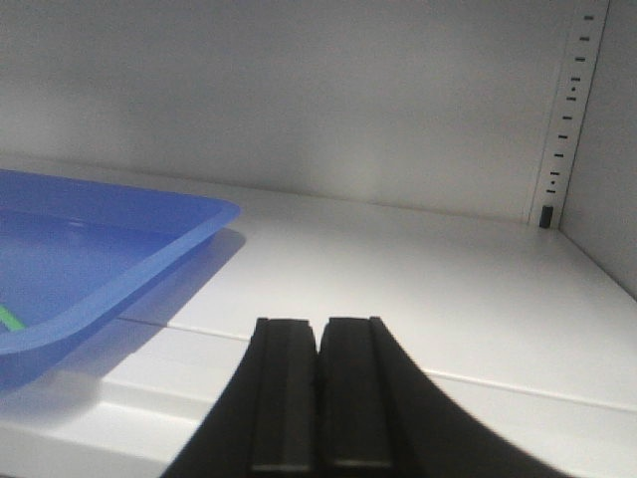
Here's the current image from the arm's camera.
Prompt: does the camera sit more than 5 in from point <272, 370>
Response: No

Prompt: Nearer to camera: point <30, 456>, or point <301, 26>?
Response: Point <30, 456>

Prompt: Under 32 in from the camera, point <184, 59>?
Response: Yes

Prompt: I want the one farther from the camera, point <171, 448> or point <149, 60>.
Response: Point <149, 60>

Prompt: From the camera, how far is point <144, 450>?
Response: Approximately 7 in

